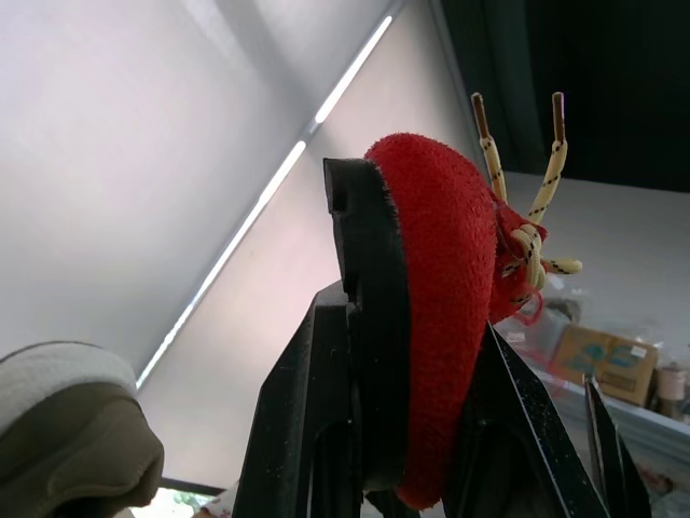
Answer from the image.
depth at the point at (111, 75) (cm): 81.3
more distant: the point at (394, 319) or the point at (31, 131): point at (31, 131)
the point at (396, 322) distance from viewpoint (cm): 6.2
